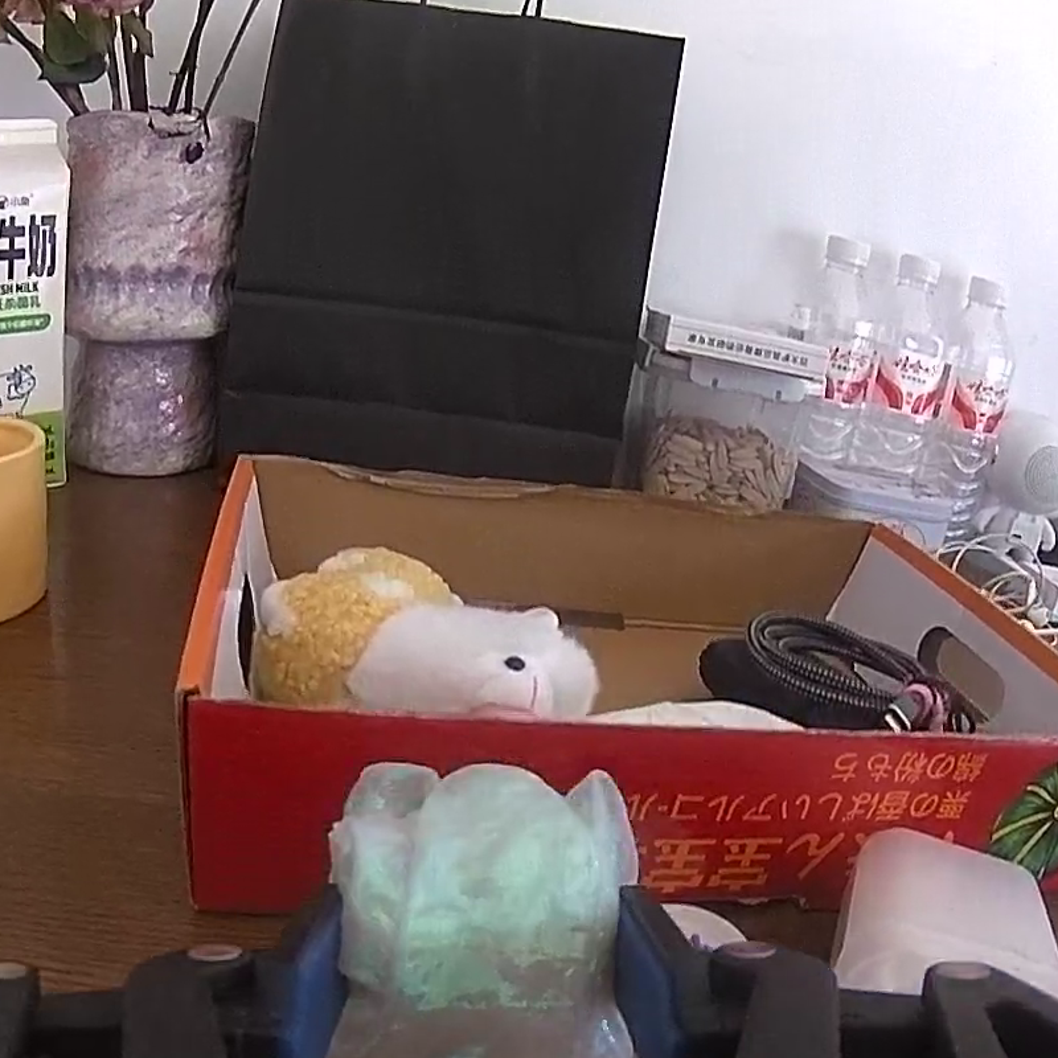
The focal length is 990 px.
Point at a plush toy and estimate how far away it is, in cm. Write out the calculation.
Location: (369, 627)
Edge pixels: (258, 621), (576, 642)
Apparent size = sqrt((576 - 258)^2 + (642 - 621)^2) = 319 px
Actual size: about 10.9 cm
Distance = focal length * actual size / apparent size = 990 * 10.9 / 319 = 33.8 cm
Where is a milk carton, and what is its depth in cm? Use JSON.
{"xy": [9, 180], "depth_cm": 47.5}
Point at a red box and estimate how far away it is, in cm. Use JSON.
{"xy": [729, 812], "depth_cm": 27.3}
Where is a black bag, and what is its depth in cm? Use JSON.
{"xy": [450, 221], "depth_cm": 55.4}
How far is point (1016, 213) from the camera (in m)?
0.646
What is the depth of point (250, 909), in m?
0.267
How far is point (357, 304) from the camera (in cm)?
57.4
